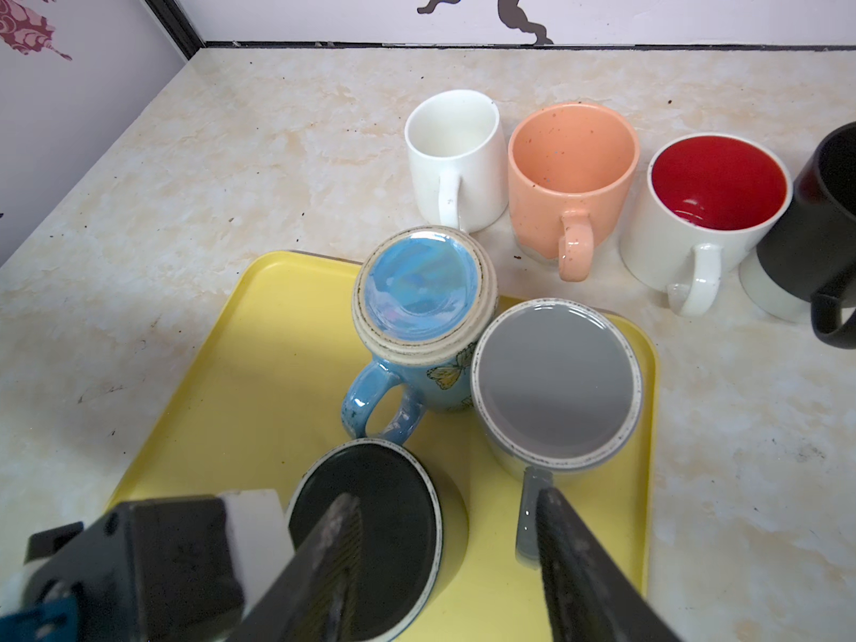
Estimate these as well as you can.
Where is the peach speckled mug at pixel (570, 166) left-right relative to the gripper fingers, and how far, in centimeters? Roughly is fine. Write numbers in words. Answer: Right: eleven centimetres
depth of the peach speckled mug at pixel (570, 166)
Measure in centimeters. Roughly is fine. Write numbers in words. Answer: Thirty-one centimetres
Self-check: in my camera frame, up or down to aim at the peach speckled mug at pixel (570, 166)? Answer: Up
